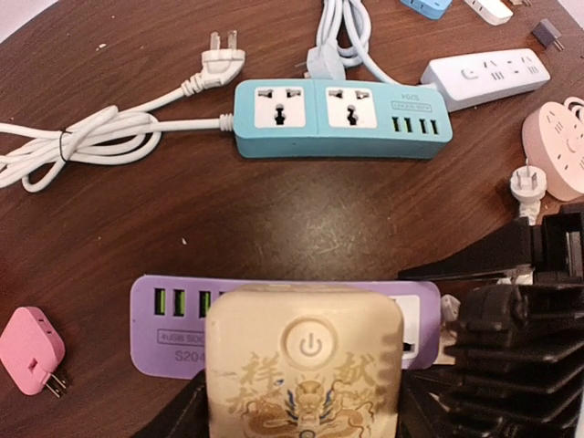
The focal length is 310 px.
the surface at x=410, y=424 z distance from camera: 74 millimeters
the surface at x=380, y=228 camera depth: 216 millimeters
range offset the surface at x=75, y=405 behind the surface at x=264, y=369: 100 millimeters
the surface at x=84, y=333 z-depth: 186 millimeters
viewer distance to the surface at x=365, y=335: 77 millimeters
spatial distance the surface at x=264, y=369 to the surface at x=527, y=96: 374 millimeters
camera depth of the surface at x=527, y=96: 259 millimeters
